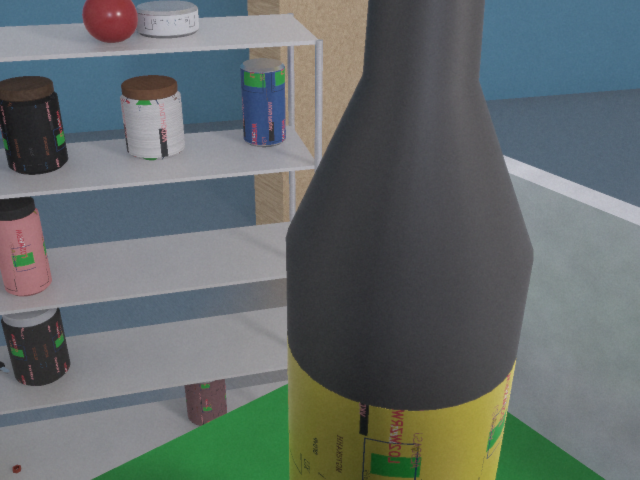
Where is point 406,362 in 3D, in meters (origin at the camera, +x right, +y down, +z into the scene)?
(0.024, 0.034, 0.199)

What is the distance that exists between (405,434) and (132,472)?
22.1 centimetres

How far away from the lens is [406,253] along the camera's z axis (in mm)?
189

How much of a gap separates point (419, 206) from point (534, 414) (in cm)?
34.6

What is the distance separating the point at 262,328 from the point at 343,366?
3.610ft

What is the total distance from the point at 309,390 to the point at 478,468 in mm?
61

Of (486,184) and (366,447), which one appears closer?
(486,184)

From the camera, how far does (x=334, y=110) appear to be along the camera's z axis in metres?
2.215

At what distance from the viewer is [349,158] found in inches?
7.68

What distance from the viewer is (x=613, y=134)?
10.596 ft

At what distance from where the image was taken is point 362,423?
0.213 metres

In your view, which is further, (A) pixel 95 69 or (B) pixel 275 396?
(A) pixel 95 69

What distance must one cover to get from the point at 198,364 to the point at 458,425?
103.2cm

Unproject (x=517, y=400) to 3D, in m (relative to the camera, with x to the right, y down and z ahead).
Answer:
(0.137, 0.111, 0.496)

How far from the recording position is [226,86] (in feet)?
10.730

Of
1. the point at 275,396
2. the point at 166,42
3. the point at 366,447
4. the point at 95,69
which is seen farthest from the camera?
the point at 95,69

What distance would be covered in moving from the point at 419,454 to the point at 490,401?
27mm

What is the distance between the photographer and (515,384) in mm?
493

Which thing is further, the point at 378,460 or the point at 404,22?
the point at 378,460

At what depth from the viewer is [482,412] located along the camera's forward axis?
0.711ft

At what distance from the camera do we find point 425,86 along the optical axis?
0.183m

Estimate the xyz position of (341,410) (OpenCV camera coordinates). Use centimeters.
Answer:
(0.6, 5.1, 21.5)

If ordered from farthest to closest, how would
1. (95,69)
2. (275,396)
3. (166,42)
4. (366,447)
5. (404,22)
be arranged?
1. (95,69)
2. (166,42)
3. (275,396)
4. (366,447)
5. (404,22)
